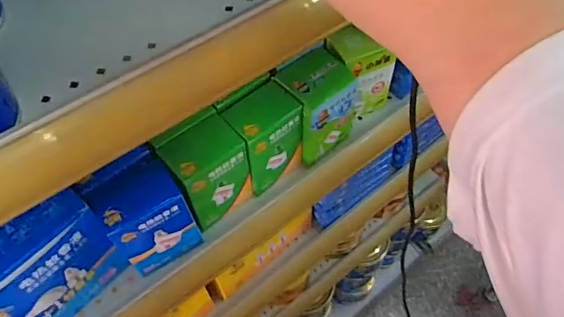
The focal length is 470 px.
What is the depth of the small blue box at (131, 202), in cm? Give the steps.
Edge pixels: (112, 162), (172, 260)
Actual span: about 10.7 cm
Span in pixels = sqrt((172 - 112)^2 + (260 - 162)^2) = 115 px
Distance from the camera = focal length * actual span / span in pixels = 470 * 10.7 / 115 = 43.7 cm
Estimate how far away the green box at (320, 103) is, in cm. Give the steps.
Edge pixels: (304, 53), (336, 146)
Actual span: about 10.5 cm
Span in pixels = sqrt((336 - 304)^2 + (146 - 53)^2) = 98 px
Distance from the camera = focal length * actual span / span in pixels = 470 * 10.5 / 98 = 50.4 cm
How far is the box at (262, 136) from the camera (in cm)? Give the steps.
Edge pixels: (249, 93), (283, 173)
Actual span: about 9.0 cm
Span in pixels = sqrt((283 - 249)^2 + (173 - 93)^2) = 87 px
Distance from the camera = focal length * actual span / span in pixels = 470 * 9.0 / 87 = 48.6 cm
